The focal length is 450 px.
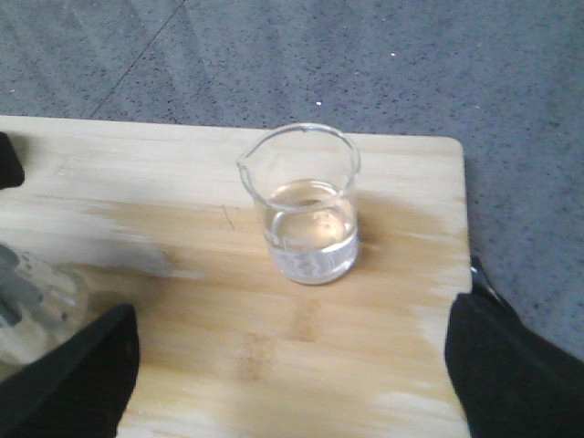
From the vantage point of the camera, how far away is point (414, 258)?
214mm

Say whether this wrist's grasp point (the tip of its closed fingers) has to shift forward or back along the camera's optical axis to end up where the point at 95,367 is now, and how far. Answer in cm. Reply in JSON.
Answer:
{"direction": "back", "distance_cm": 3.5}

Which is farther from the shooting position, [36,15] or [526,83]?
[36,15]

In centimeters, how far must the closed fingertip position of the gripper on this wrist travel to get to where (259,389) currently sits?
7.8

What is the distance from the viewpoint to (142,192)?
0.866ft

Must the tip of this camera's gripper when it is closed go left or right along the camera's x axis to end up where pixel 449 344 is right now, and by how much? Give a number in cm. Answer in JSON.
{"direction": "right", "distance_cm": 3.4}

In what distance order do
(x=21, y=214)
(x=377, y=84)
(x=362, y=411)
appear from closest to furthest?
(x=362, y=411) → (x=21, y=214) → (x=377, y=84)

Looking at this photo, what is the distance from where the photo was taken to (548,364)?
0.082m

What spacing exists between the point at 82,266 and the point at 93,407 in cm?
17.0

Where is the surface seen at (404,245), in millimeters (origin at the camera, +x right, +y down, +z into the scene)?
(53, 18, 219)

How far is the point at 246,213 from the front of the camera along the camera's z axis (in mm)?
245

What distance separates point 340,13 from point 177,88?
170 millimetres

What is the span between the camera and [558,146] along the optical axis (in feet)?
0.906

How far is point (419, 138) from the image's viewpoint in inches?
10.58

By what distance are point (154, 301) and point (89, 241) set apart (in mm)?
59

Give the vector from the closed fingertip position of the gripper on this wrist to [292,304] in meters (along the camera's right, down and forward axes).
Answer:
(-0.002, 0.012, 0.088)

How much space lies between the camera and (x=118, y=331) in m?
0.094

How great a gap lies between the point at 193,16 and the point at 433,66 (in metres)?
0.242

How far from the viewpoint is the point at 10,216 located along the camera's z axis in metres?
0.262

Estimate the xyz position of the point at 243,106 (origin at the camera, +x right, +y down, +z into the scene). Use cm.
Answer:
(-4.0, -7.8, 33.9)

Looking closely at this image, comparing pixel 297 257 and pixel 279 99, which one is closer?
pixel 297 257

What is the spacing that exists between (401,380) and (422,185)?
108mm

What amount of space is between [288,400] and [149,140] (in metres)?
0.192

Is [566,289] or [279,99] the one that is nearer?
[566,289]

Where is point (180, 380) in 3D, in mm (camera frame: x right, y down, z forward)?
(-48, 71, 187)

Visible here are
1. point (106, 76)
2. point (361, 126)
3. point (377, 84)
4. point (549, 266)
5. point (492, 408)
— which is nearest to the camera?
point (492, 408)

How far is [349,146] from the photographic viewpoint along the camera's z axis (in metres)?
0.185
